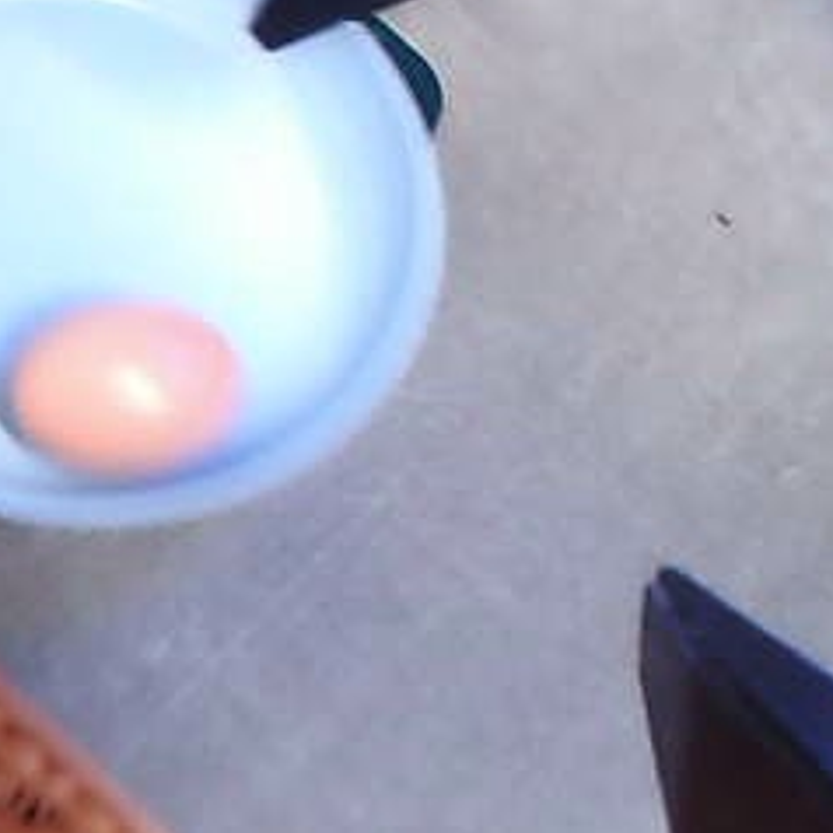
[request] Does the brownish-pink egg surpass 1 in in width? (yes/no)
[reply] yes
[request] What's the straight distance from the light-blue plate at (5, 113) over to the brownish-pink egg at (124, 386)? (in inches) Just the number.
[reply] 4.6
